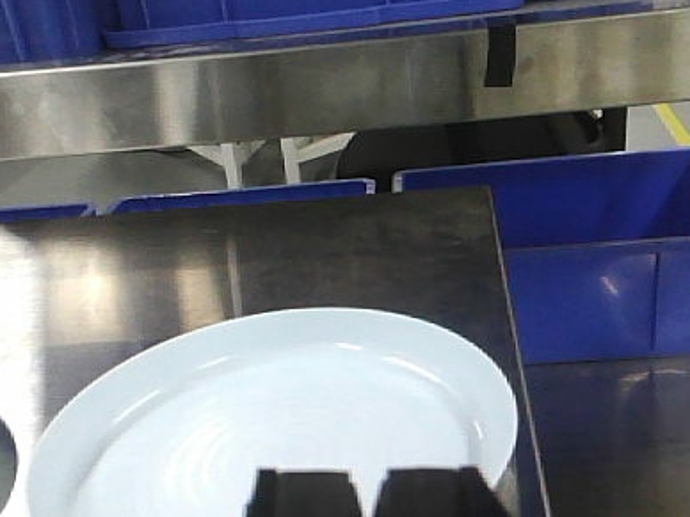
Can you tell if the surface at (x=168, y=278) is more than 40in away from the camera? Nope
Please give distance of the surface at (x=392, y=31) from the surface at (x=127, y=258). About 8.3in.
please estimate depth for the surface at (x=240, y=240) The depth is 21.1in.
